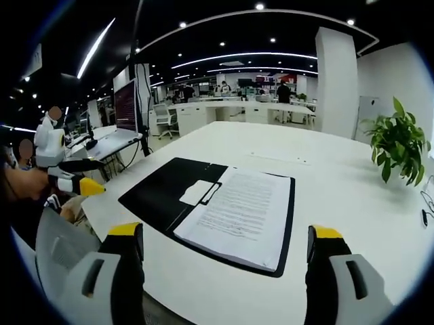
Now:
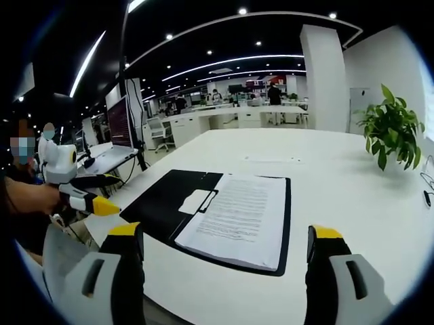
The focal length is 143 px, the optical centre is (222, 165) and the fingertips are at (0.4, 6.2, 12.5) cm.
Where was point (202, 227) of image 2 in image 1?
[203, 220]
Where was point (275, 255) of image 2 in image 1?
[275, 256]
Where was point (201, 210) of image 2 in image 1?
[202, 202]
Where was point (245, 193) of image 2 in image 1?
[249, 189]
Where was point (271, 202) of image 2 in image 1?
[275, 200]
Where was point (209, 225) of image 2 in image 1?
[210, 219]
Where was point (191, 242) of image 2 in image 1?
[191, 234]
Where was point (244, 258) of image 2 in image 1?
[245, 256]
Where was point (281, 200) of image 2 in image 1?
[284, 199]
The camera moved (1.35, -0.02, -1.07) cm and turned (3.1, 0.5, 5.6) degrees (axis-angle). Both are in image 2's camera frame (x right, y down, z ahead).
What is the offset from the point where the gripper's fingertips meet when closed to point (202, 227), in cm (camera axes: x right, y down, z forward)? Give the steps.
Same point in image 1: (203, 220)
Lens distortion: small
With the camera's turn undone = (203, 220) rotated by (-3.1, -0.5, -5.6) degrees = (207, 231)
Parallax in x = 207 - 202 = 5 px, too small to triangulate
Depth by eye ≈ 29.9 cm
Right of the camera ≈ -4.5 cm
Down from the camera ≈ 13.8 cm
From the fingertips = (right, down, depth) - fingertips = (-4.5, 13.8, 29.9) - (0.4, 6.2, 12.5) = (-4.9, 7.6, 17.4) cm
Is that point where the fingertips would close? no
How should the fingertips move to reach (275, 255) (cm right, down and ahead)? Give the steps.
Same point in image 1: (275, 256)
Lens distortion: too large to triangulate
Depth by eye ≈ 20.8 cm
Right of the camera ≈ 9.5 cm
Down from the camera ≈ 16.1 cm
From the fingertips = (right, down, depth) - fingertips = (9.5, 16.1, 20.8) - (0.4, 6.2, 12.5) = (9.1, 9.9, 8.3) cm
Is that point where the fingertips would close? no
